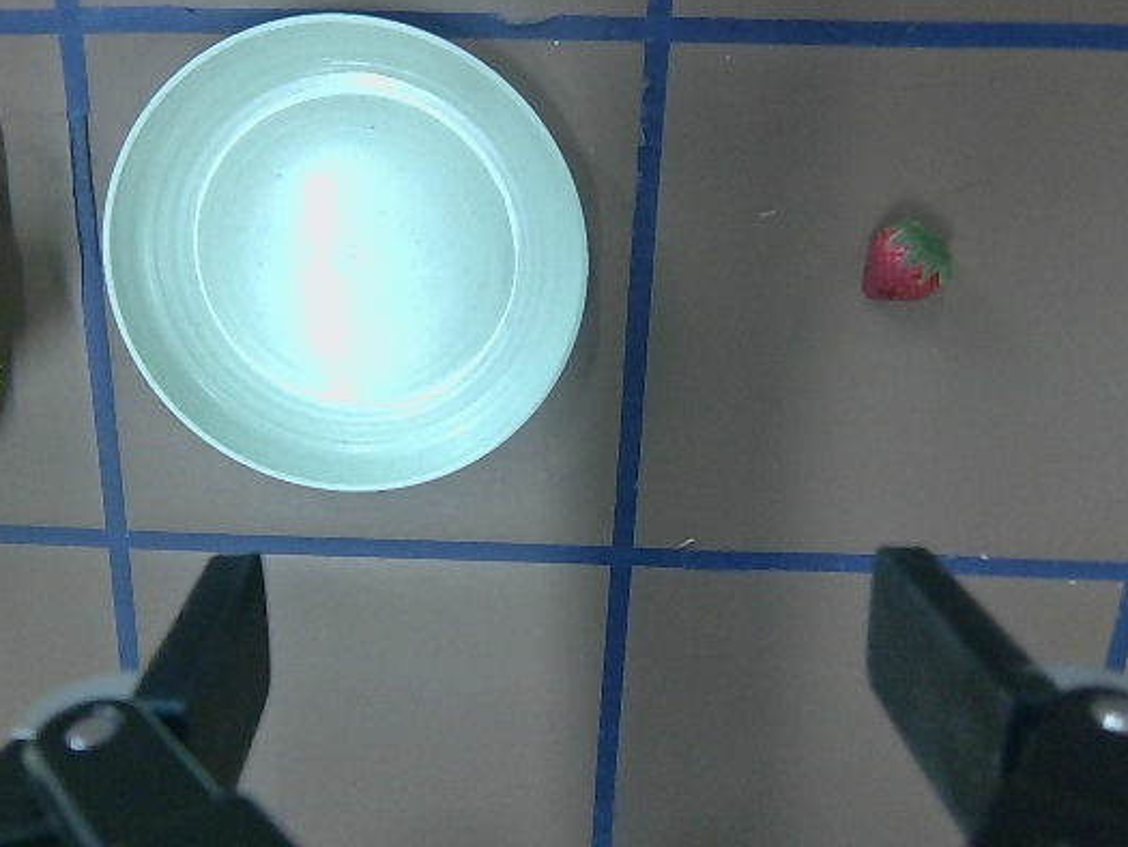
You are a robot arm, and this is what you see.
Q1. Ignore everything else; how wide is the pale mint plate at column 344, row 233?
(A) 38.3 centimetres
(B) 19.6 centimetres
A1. (B) 19.6 centimetres

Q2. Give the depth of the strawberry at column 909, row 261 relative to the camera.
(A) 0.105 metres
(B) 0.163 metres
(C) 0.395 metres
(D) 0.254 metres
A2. (C) 0.395 metres

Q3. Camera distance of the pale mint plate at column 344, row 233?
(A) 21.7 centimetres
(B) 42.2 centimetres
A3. (B) 42.2 centimetres

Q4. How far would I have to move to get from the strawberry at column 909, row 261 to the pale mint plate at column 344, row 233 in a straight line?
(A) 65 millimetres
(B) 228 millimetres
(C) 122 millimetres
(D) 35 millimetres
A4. (B) 228 millimetres

